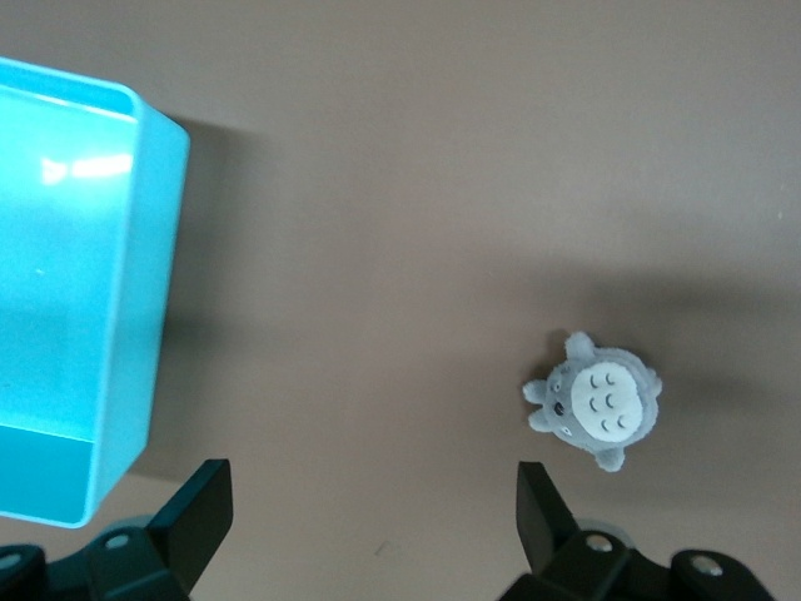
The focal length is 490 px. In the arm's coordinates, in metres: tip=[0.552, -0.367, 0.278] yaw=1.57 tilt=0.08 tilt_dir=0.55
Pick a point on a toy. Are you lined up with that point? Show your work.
Toy: at (603, 401)
Where the gripper would land: (380, 326)
Offset right in the picture ≈ 0.180 m
Offset up in the picture ≈ -0.053 m
Picture right, in the arm's axes = (cos(yaw), sin(yaw)) = (cos(1.57), sin(1.57)) = (0.001, 1.000)
Picture up, in the arm's axes = (-sin(yaw), cos(yaw)) = (-1.000, 0.001)
Move = offset right × picture right + offset up × picture up = 0.180 × (0.001, 1.000) + (-0.053) × (-1.000, 0.001) = (0.053, 0.180) m
New position = tip + move = (0.552, -0.367) + (0.053, 0.180) = (0.605, -0.187) m
Distance to move = √(0.053² + 0.180²) = 0.188 m
Lined up (within 0.02 m)? 0.188 ≥ 0.02, so no
